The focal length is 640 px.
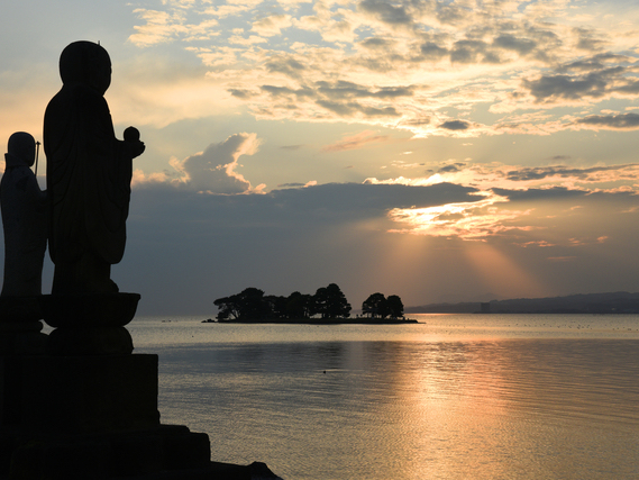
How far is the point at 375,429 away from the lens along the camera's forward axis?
1962 cm

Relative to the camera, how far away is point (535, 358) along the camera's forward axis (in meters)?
52.2

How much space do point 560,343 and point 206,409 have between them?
65.2m

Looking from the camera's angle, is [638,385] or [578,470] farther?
[638,385]

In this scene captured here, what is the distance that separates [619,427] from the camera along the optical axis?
2008 cm

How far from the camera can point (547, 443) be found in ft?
58.7

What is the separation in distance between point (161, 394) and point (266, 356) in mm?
24891

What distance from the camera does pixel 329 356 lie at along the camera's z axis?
173 feet

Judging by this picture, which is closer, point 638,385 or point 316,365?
point 638,385

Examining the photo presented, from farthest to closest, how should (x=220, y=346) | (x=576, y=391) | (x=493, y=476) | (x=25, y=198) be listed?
(x=220, y=346), (x=576, y=391), (x=493, y=476), (x=25, y=198)

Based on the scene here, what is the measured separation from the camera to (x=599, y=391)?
95.1 feet

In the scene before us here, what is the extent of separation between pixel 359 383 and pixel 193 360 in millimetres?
21975

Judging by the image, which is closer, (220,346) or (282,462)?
(282,462)

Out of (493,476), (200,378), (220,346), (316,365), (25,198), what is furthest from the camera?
(220,346)

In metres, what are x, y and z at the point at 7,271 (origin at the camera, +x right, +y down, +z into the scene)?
(-3.83, 0.39, 7.77)

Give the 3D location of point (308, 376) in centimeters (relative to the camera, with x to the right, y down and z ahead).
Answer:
(-64, 766, 3599)

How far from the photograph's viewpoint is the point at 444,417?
22028mm

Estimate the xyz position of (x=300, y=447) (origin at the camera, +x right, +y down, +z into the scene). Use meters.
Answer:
(-0.51, 5.54, 17.02)

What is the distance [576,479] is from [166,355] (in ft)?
152

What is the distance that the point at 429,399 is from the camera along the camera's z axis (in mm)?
26472

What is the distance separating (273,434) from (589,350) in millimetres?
53663

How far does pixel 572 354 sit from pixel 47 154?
56888 mm

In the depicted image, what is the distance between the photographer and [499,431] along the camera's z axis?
63.9 ft
